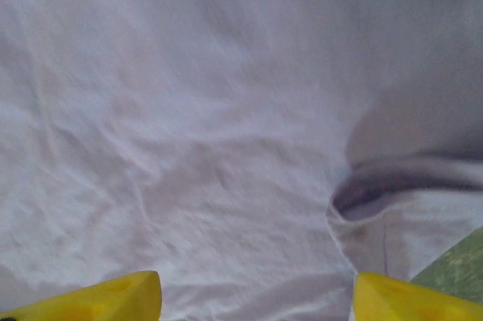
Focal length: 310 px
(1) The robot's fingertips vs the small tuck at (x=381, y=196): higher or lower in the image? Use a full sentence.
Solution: The robot's fingertips are lower in the image.
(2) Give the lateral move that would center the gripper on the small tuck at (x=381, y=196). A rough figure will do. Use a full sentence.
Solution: With respect to the gripper tips, the lateral displacement of the small tuck at (x=381, y=196) is 6 cm right.
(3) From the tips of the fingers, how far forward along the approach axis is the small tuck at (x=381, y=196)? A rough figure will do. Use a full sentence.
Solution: Along where the gripper points, the separation between its tips and the small tuck at (x=381, y=196) is 6 cm.
